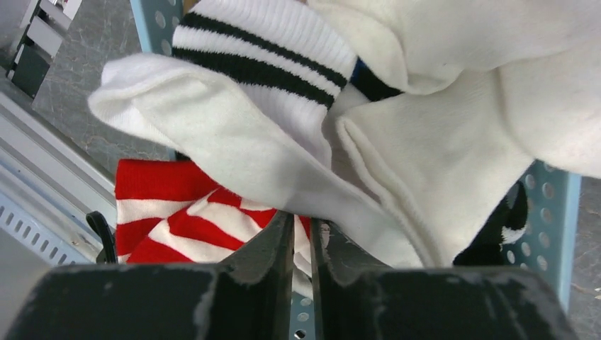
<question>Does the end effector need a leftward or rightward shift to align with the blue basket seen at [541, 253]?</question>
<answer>Easy: right.</answer>
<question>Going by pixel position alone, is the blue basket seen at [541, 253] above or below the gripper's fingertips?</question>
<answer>The blue basket seen at [541, 253] appears below the gripper's fingertips in the photo.</answer>
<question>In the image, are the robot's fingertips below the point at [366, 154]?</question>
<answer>Yes.</answer>
